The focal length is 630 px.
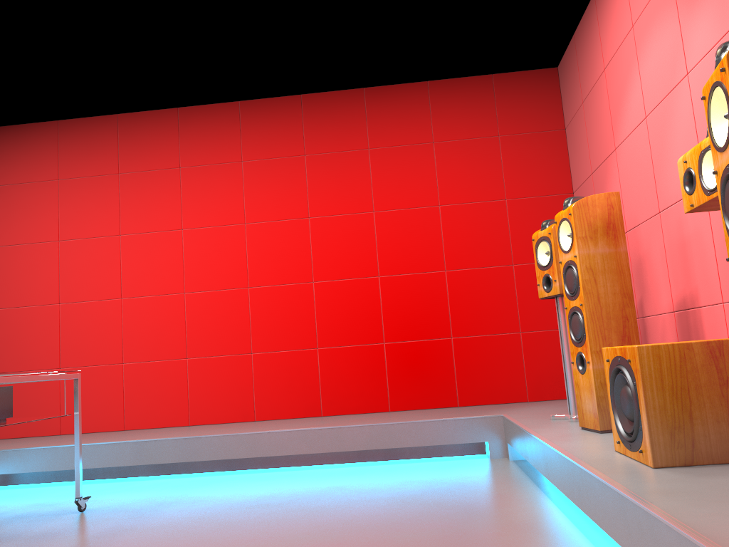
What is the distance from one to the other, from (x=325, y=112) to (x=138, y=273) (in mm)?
1919

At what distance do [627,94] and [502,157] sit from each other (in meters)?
1.39

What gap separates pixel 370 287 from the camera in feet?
15.6

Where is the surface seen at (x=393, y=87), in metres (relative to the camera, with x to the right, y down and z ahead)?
(0.23, -1.46, 4.94)

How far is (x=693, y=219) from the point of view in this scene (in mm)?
2804

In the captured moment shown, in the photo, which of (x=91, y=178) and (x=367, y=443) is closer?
(x=367, y=443)

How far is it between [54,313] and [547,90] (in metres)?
4.18

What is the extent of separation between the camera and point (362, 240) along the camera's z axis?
4794 millimetres

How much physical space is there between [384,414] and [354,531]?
2108 millimetres

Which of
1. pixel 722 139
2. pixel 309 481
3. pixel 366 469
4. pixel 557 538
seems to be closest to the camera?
pixel 722 139

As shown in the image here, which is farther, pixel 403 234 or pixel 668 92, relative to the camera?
pixel 403 234

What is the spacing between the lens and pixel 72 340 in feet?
16.0

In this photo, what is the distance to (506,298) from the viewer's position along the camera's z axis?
4.65 m

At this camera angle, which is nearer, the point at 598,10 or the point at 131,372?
the point at 598,10

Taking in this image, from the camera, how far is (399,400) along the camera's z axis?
15.1 ft

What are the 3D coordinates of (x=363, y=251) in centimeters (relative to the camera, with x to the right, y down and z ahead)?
(-1, -17, 478)

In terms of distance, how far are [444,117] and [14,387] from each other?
154 inches

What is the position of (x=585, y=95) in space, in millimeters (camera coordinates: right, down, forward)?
(1474, -1189, 4211)

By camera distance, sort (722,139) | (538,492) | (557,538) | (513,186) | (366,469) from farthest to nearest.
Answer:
(513,186)
(366,469)
(538,492)
(557,538)
(722,139)

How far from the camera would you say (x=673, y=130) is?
2.92 m

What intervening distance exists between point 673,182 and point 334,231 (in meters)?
2.51

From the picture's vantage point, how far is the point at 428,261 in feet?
15.5

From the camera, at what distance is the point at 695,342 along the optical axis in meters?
1.89
